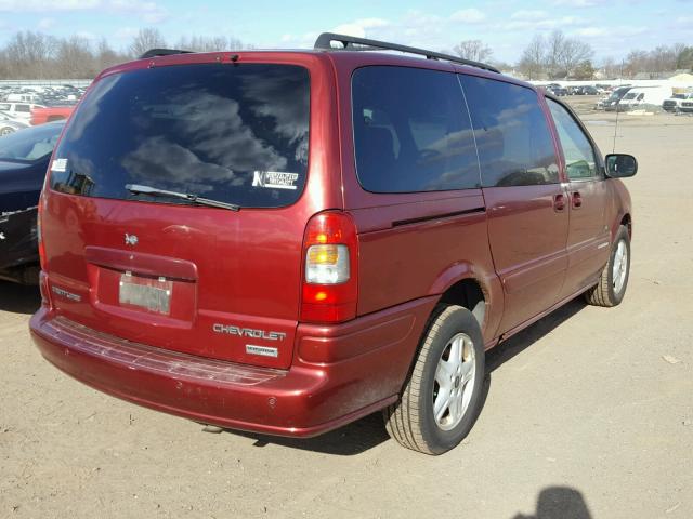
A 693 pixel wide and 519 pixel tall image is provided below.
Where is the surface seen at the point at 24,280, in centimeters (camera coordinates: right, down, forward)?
(-260, 17, 551)

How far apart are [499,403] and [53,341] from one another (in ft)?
8.46

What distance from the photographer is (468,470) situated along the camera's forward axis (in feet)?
11.3

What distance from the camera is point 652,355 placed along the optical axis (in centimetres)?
505

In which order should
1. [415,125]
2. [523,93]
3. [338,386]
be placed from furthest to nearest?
[523,93] → [415,125] → [338,386]

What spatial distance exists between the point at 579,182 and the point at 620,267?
1.66 m

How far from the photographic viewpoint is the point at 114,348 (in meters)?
3.15

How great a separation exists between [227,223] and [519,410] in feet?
7.41

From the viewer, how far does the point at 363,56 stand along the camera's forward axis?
3.13 metres

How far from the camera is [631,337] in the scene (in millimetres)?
5453

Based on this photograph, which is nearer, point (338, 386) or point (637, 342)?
point (338, 386)

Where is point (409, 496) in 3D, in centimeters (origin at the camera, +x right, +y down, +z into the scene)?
(30, 111, 319)

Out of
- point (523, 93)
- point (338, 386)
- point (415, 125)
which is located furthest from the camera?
point (523, 93)

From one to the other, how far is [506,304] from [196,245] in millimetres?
1988

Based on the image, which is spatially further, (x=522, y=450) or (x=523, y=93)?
(x=523, y=93)

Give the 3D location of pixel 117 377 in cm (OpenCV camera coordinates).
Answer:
(-103, 53, 305)

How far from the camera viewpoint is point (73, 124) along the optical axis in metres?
3.56

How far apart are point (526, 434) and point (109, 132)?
2724mm

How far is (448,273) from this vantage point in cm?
340

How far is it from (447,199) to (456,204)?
0.27 ft

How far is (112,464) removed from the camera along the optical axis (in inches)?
135

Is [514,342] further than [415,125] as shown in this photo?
Yes

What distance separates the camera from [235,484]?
3262mm
